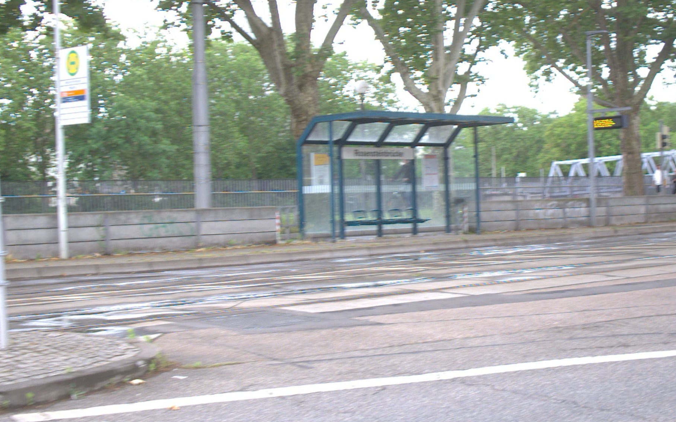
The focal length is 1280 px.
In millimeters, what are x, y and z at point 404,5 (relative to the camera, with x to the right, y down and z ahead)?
(2148, -6552, 41102)

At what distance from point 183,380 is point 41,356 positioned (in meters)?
0.98

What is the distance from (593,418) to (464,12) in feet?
111

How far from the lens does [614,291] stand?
46.6 ft

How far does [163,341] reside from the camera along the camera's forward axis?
9981 millimetres

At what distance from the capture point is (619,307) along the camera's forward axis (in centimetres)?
1276

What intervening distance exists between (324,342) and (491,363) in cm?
154

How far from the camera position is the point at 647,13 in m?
41.0

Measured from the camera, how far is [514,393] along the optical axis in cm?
831

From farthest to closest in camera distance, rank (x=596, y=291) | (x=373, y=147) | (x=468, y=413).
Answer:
(x=373, y=147) → (x=596, y=291) → (x=468, y=413)

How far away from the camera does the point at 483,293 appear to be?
13.8m

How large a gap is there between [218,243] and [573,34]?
96.4ft

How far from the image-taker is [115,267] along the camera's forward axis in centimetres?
1909

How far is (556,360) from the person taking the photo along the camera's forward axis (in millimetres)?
9621

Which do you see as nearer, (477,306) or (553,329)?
(553,329)

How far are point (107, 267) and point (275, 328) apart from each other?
8.42 metres

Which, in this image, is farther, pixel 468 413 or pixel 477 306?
pixel 477 306

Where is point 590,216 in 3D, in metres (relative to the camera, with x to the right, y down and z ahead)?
(6.64, 0.14, 33.73)

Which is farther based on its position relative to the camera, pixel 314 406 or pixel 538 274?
pixel 538 274

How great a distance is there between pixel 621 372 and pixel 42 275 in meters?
10.9

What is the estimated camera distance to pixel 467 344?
10.3 metres

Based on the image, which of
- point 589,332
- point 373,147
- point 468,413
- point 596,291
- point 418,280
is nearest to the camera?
point 468,413

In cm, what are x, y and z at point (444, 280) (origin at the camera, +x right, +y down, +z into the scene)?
(129, 84, 1551)
